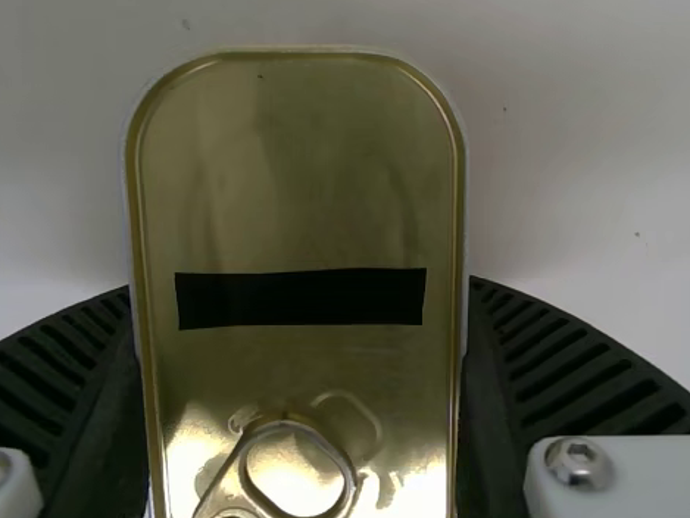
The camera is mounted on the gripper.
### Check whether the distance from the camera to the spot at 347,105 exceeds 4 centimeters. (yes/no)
Yes

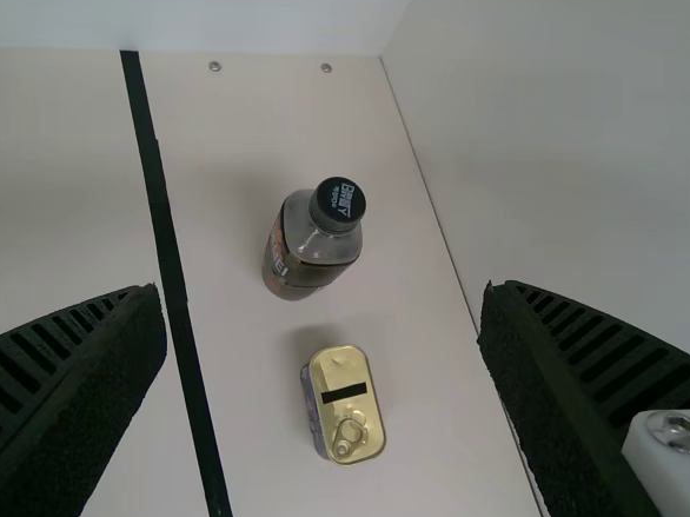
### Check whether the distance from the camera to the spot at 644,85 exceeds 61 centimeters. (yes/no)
No

